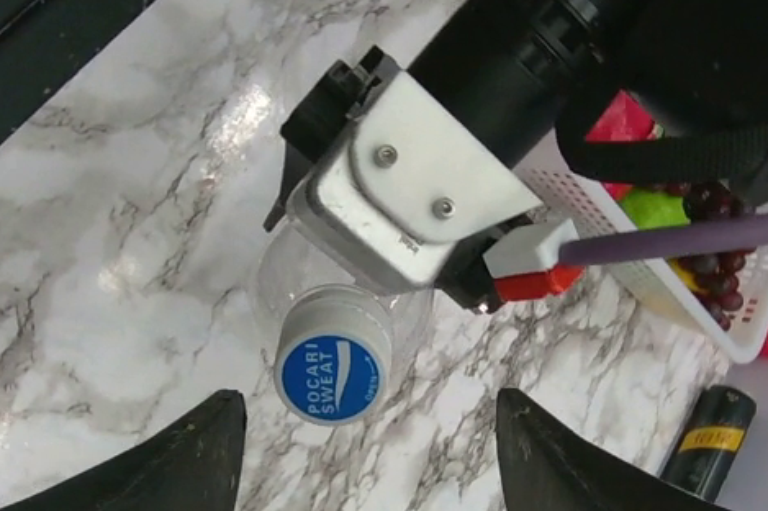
What's the depth to the small round whitish cap at [336, 333]?

It's roughly 0.160m from the lens.

the small round whitish cap at [336, 333], width

roughly 0.029m

